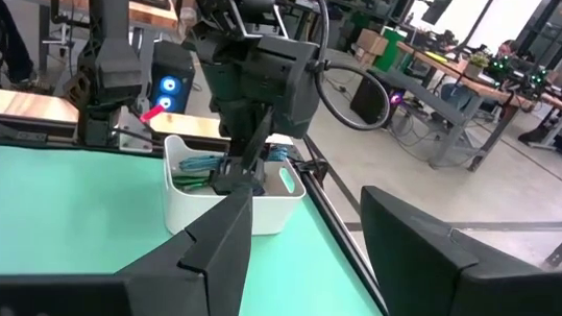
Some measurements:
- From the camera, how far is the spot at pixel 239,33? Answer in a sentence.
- It's roughly 30.9 centimetres from the lens.
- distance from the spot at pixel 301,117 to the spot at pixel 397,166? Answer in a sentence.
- It's about 283.5 centimetres.
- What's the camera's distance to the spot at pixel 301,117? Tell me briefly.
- About 33.9 centimetres from the camera.
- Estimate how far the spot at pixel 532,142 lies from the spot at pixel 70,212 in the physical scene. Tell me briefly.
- Best guess: 621.1 centimetres.
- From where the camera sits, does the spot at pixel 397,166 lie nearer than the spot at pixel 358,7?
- Yes
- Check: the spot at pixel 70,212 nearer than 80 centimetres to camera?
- Yes
